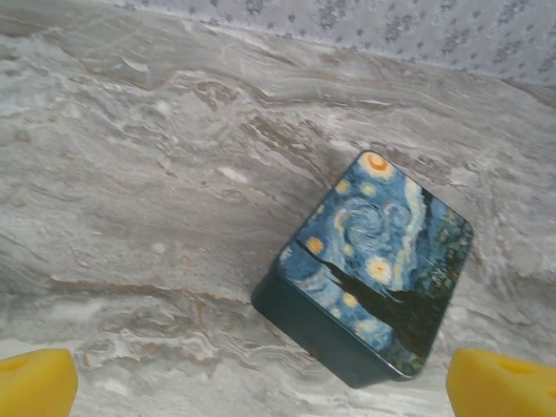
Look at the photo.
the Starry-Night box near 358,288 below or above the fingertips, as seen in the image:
above
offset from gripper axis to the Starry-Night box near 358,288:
right 7cm, down 9cm
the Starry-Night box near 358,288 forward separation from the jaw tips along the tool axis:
16cm
